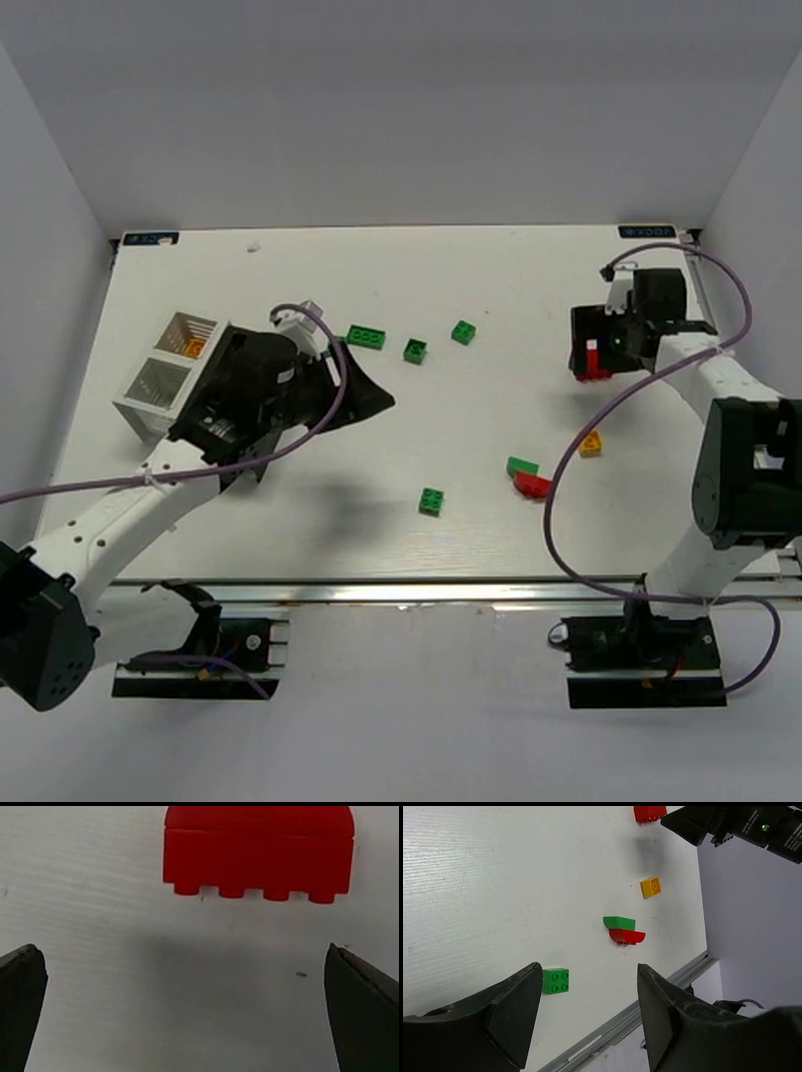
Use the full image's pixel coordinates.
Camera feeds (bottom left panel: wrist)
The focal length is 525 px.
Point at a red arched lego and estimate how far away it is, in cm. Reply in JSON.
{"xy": [259, 836], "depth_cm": 17.5}
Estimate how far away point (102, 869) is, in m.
0.213
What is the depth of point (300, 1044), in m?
0.224
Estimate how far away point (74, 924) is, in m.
0.219
